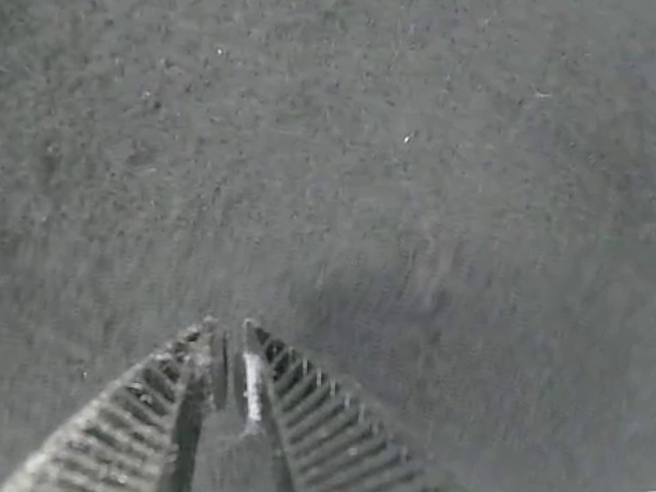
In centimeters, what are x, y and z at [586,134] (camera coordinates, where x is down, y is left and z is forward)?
(-2.9, -6.7, 17.0)

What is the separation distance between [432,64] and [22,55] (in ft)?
0.324

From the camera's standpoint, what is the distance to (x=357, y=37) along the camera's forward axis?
157 millimetres

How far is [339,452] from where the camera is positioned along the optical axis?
0.091 metres

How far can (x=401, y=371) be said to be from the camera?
0.161 metres

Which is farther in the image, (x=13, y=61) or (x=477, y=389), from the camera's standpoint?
(x=477, y=389)

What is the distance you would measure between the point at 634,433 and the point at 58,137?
0.166m

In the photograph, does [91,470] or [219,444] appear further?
[219,444]

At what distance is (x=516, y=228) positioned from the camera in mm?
166

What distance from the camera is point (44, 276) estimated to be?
144 millimetres

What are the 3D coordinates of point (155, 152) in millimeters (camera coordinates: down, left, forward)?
(-23, 42, 148)

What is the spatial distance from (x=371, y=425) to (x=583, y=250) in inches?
3.88

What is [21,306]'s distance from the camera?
14.3 cm

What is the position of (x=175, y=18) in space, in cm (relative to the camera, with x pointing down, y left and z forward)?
(-5.4, 3.6, 14.9)

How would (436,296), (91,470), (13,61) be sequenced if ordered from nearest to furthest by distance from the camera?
(91,470) → (13,61) → (436,296)

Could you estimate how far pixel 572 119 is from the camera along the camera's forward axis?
169 mm

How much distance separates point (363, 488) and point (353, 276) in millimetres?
78

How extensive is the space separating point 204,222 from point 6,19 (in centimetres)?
6.5

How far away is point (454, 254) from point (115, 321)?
3.40 inches

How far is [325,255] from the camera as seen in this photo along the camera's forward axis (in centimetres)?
15.7

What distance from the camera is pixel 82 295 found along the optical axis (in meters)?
0.146

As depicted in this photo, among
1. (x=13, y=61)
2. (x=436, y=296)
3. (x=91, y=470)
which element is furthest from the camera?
(x=436, y=296)

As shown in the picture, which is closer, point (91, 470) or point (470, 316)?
point (91, 470)
